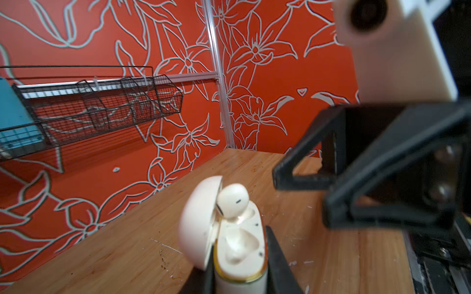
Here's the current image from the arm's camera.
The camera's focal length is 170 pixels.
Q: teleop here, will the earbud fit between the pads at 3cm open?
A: yep
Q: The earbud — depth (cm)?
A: 8.7cm
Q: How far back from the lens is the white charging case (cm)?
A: 7.4cm
